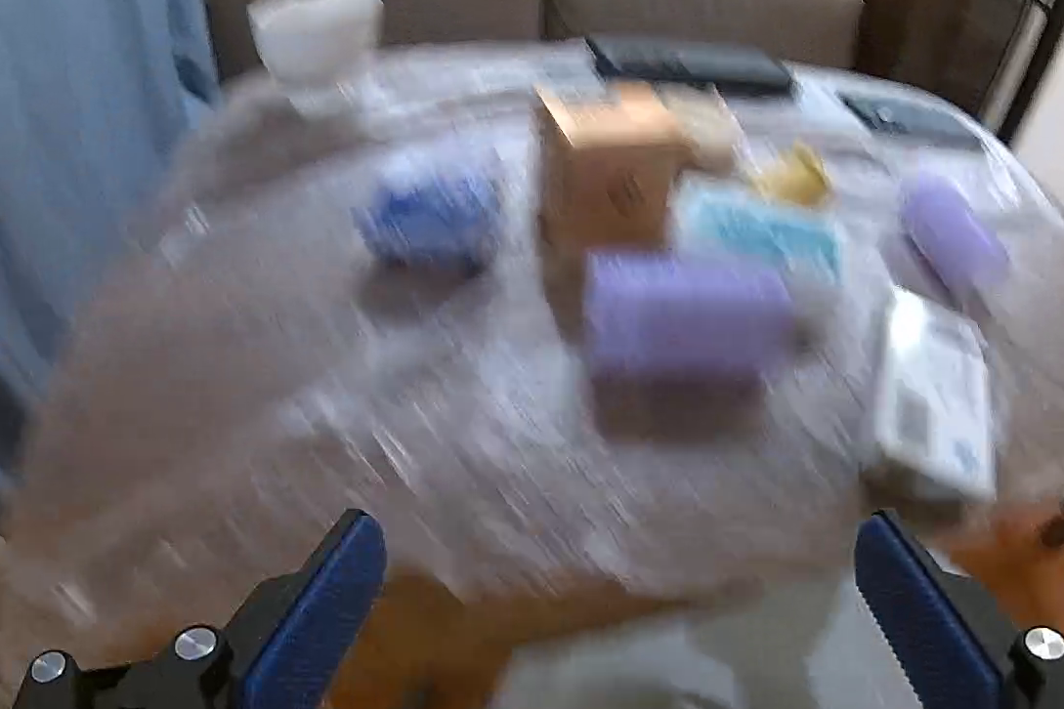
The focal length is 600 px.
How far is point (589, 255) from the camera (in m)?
0.264
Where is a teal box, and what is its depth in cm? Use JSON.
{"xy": [764, 231], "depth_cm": 25.2}
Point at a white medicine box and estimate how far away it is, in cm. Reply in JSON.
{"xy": [935, 397], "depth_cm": 21.1}
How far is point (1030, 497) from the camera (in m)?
0.204
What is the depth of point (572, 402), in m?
0.209
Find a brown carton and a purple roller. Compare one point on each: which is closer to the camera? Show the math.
Brown carton: pixel (613, 173), depth ≈ 23.9 cm
Purple roller: pixel (681, 319), depth ≈ 20.1 cm
Comparison: 20.1 < 23.9
Closer to the camera: purple roller
